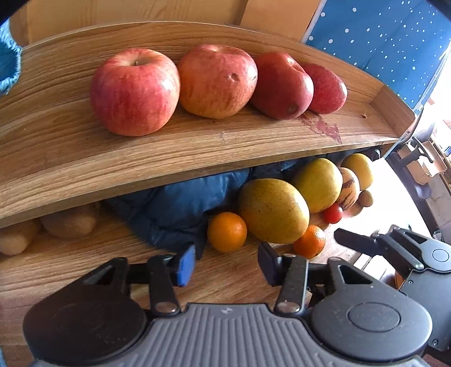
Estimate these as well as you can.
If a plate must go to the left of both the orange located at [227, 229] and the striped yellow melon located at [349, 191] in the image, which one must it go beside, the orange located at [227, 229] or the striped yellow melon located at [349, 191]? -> The orange.
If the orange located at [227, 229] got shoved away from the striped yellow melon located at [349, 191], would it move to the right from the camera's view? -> No.
